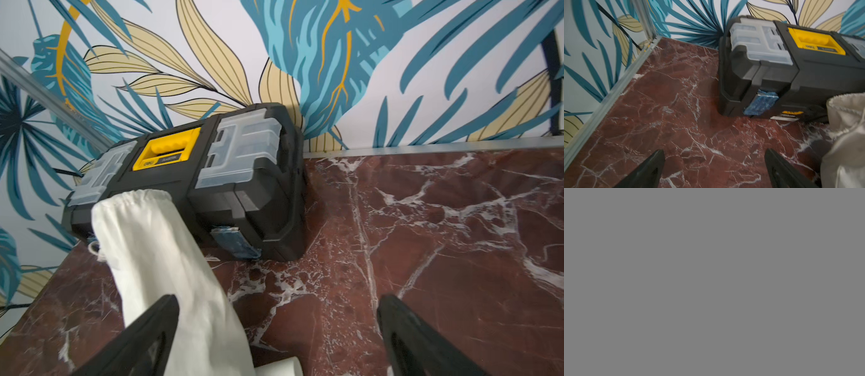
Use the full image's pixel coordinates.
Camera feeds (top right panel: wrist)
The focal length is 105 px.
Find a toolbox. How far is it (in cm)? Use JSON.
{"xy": [816, 73], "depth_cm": 18.4}
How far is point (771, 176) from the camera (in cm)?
8.5
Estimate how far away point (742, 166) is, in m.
0.255
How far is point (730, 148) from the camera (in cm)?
27.0
